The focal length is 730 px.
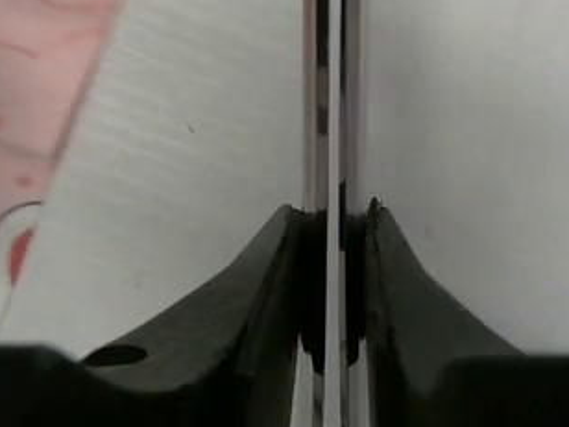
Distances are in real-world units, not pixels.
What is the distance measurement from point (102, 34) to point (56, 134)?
3.0cm

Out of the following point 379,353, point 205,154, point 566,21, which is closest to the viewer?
point 379,353

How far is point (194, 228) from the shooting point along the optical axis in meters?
0.20

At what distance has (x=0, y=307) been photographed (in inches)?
8.63

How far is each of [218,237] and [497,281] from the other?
8.0 centimetres

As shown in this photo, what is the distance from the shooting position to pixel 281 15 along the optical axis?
182 mm

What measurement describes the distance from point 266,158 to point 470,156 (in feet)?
0.18

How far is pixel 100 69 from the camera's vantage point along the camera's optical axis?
7.50 inches

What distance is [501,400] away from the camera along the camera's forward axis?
0.03m

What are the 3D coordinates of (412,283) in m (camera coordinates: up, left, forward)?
(-0.010, -0.018, 0.102)

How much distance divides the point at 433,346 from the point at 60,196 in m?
0.15

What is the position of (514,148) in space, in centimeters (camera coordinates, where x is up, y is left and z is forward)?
(1.7, -6.2, 19.0)

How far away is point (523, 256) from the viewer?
201mm

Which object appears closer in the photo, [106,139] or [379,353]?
[379,353]

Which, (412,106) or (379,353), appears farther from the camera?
(412,106)

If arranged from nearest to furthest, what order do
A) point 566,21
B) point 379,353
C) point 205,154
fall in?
point 379,353
point 566,21
point 205,154

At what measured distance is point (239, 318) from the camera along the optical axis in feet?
0.30

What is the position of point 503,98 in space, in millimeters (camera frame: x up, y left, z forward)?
(30, -58, 185)

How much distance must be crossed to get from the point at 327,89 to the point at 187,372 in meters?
0.13

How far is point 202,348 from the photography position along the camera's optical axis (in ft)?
0.27

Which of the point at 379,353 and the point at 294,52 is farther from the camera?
the point at 294,52

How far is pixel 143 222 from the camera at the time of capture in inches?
8.10

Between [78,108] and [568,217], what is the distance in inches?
5.35
